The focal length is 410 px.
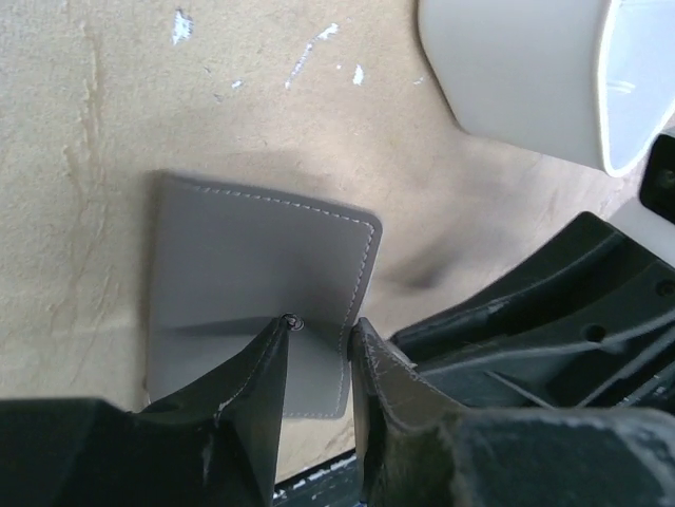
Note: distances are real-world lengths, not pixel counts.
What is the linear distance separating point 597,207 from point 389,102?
12.92 inches

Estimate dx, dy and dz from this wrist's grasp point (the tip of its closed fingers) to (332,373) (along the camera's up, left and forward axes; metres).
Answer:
(-0.023, -0.004, 0.022)

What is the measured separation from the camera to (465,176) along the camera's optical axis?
24.2 cm

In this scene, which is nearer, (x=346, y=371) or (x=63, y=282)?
(x=63, y=282)

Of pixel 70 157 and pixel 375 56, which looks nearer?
pixel 70 157

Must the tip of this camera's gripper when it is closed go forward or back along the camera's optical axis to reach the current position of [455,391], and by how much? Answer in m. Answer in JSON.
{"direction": "forward", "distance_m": 0.021}

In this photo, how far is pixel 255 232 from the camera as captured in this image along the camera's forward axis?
0.464 ft

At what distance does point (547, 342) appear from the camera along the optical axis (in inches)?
6.51

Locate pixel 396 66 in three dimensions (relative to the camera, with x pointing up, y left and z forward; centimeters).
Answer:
(8.2, -2.3, 17.6)

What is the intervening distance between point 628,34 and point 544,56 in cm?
11.0

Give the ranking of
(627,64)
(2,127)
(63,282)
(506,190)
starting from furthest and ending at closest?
(506,190), (627,64), (63,282), (2,127)

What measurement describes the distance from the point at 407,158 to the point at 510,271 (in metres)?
0.075

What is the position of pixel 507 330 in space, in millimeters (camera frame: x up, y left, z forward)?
(-35, -80, 197)

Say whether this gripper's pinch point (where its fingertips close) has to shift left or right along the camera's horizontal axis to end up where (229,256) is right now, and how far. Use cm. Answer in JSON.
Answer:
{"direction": "left", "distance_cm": 3.1}

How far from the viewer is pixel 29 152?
0.357 feet

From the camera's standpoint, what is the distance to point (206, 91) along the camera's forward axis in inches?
5.15

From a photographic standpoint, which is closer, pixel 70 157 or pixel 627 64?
pixel 70 157

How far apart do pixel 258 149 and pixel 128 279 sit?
0.212 ft

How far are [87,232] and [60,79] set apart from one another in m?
0.044

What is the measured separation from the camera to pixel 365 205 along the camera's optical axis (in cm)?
19.8

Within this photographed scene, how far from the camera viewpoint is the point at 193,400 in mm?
74

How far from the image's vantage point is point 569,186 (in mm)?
344

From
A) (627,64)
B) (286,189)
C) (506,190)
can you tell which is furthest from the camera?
(506,190)

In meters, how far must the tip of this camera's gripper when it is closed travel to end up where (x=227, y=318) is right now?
0.035

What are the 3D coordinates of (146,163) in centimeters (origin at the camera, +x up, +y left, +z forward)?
(2.9, 6.2, 12.8)

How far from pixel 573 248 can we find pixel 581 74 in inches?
3.55

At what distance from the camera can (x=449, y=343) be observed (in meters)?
0.189
